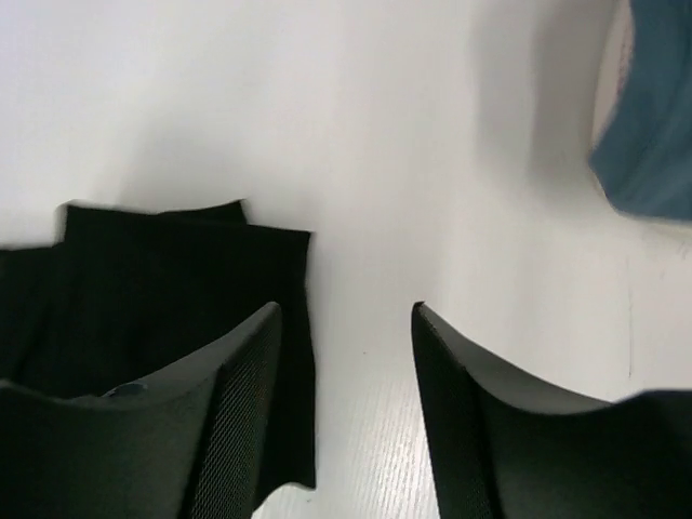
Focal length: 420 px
Compute the norm of the vector from point (120, 66) to point (591, 236).
(A) 38 mm
(B) 83 mm
(C) 383 mm
(D) 178 mm
Answer:
C
Point (608, 347) — depth?
(A) 162 mm
(B) 309 mm
Answer:
B
how far point (574, 90) from point (464, 225)
(A) 76 mm
(B) 160 mm
Answer:
B
Which is nearest the camera out of point (120, 66) and point (591, 465)?
(A) point (120, 66)
(B) point (591, 465)
Answer:
B
Based on this photo, what's the distance between point (608, 347) and point (591, 465)?
(A) 145 mm
(B) 213 mm
(C) 313 mm
Answer:
C
